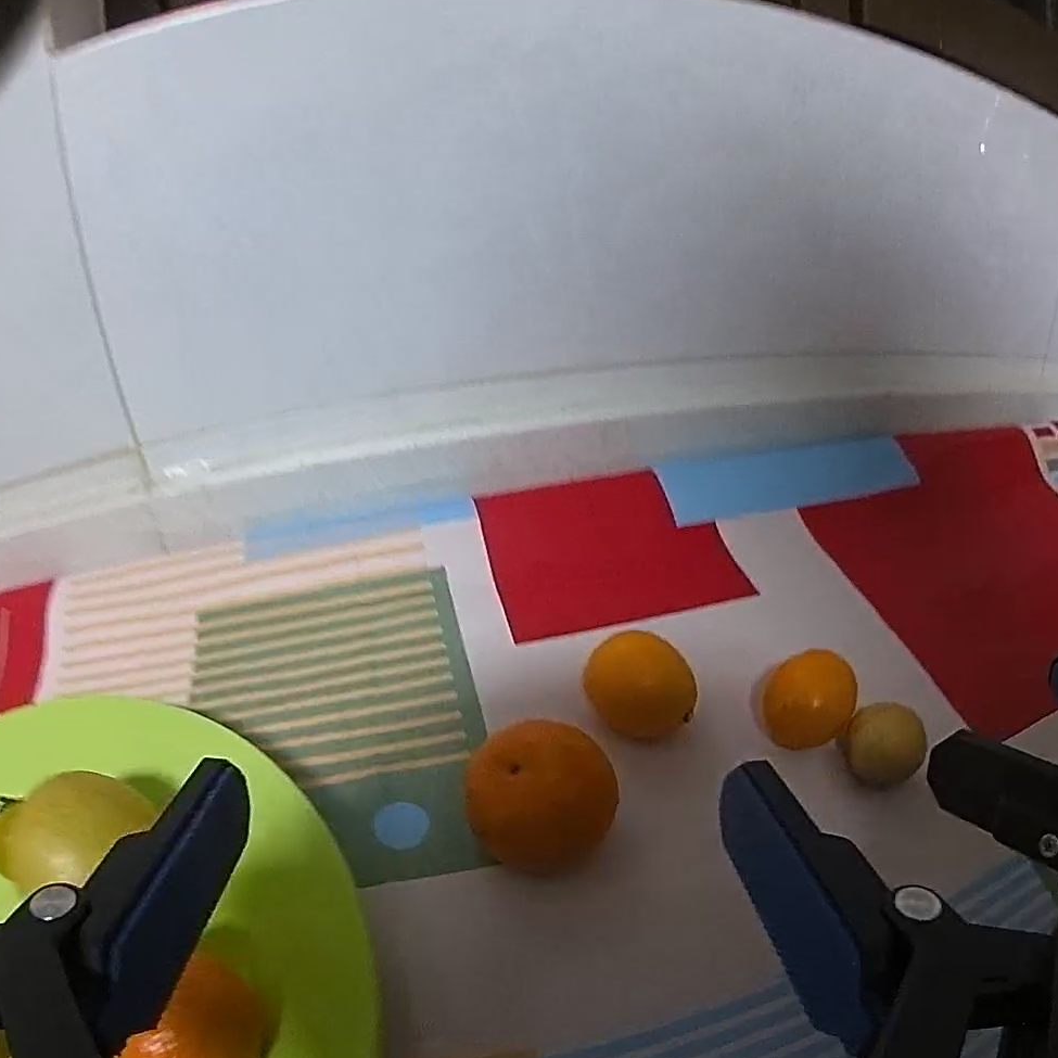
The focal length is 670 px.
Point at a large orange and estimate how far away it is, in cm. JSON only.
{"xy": [543, 791], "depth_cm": 16.3}
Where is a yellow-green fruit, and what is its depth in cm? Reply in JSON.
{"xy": [886, 733], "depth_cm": 17.7}
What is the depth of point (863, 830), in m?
0.174
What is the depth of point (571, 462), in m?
0.307
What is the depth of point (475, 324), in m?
0.276
